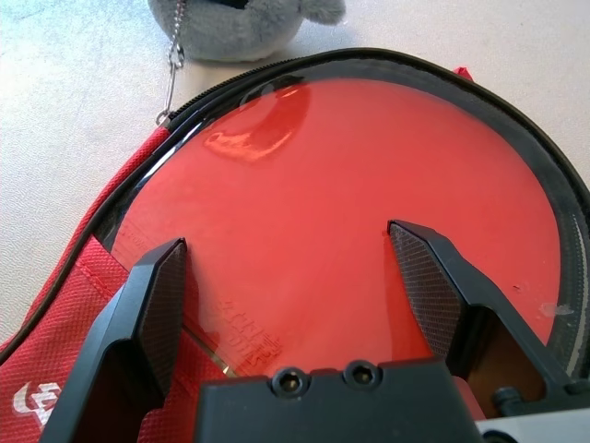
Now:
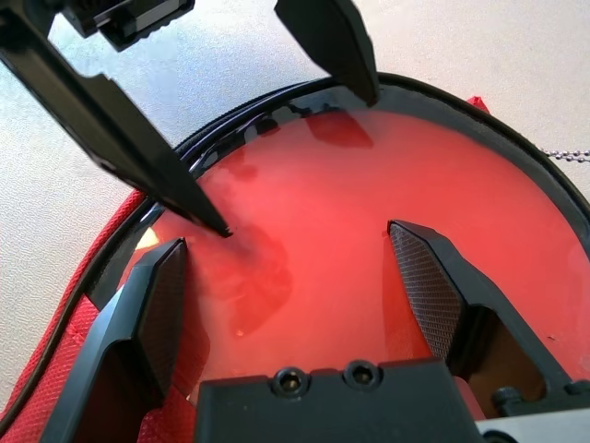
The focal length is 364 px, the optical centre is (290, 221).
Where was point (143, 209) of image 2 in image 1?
[144, 167]
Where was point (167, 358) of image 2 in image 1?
on the gripper
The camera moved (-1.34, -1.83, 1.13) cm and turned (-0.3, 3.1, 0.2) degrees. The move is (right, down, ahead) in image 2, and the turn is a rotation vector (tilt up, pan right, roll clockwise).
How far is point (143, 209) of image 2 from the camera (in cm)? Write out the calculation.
In image 1: (144, 167)
Lens distortion: small
Corrected for the turn = (144, 167) rotated by (0.3, -3.1, -0.2) degrees = (120, 164)
Parallax in y = 164 - 209 = -45 px
Pixels from centre = 164 - 221 = -57 px
Depth = (focal length * move down - pixels from centre * move ahead) / parallax = (364 * (-1.83) - (-57) * 1.13) / (-45) = (-666.12 - (-64.41)) / (-45) = -601.71 / (-45) = 13.4 cm
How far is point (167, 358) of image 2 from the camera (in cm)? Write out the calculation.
In image 1: it moves with the camera, so can't triangulate
Depth by eye: about 9.6 cm
